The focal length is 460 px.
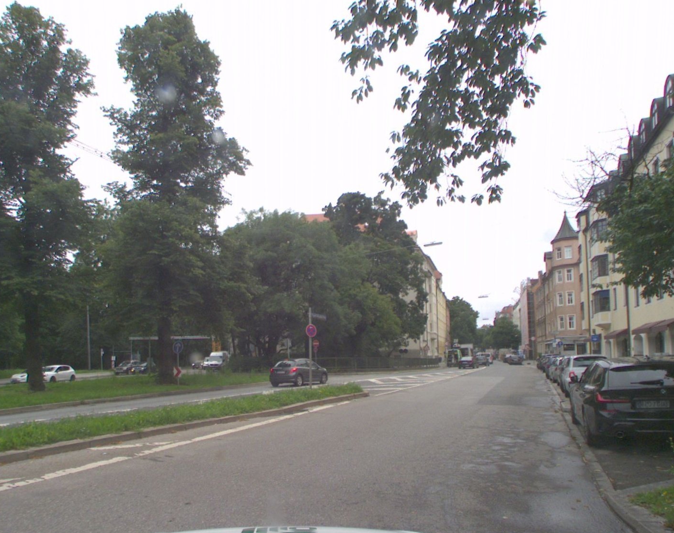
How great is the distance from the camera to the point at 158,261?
21077mm

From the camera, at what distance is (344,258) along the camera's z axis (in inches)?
1939

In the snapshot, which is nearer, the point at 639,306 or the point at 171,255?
the point at 171,255

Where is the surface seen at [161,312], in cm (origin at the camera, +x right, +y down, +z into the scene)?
(-988, 242, 2474)

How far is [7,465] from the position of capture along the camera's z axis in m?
5.59

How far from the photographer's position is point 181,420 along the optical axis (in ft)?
29.8

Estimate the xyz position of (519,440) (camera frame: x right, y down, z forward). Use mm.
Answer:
(3209, 3090, 8453)

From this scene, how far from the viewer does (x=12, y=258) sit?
21.0m

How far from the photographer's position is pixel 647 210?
31.6ft

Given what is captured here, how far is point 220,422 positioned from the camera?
385 inches

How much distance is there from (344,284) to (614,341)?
24.5m

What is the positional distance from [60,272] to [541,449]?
2144 cm

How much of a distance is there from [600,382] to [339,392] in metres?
9.15

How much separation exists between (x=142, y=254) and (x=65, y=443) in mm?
19255

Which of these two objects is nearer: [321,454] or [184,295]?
[321,454]

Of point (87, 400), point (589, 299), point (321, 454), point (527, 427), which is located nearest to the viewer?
point (321, 454)

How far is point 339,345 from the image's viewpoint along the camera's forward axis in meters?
49.5

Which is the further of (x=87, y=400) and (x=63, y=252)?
(x=63, y=252)

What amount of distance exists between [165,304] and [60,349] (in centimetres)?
6039

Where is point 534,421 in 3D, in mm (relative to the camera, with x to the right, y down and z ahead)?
(4504, 3572, 11085)

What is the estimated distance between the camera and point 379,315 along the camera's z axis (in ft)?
154

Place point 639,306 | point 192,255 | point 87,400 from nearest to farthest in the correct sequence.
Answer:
point 87,400 < point 192,255 < point 639,306

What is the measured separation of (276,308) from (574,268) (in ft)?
171
